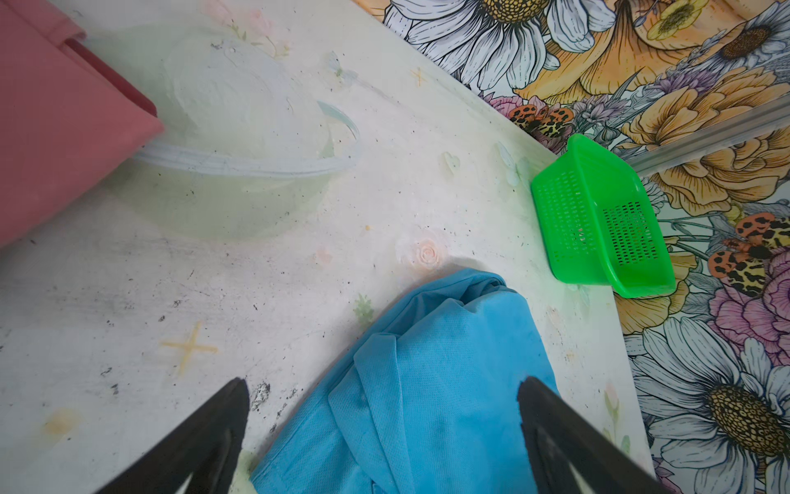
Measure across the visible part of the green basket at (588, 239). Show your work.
Actual size ~ 24.2 cm
Edges: (569, 139), (621, 295)
Apparent size = sqrt((621 - 569)**2 + (295 - 139)**2) = 164 px
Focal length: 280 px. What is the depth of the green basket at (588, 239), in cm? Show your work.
Depth = focal length * actual size / apparent size = 280 * 24.2 / 164 = 41.3 cm
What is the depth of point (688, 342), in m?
0.582
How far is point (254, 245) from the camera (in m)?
0.232
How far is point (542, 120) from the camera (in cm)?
61.1
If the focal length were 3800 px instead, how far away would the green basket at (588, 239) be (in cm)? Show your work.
Depth = focal length * actual size / apparent size = 3800 * 24.2 / 164 = 560.7 cm
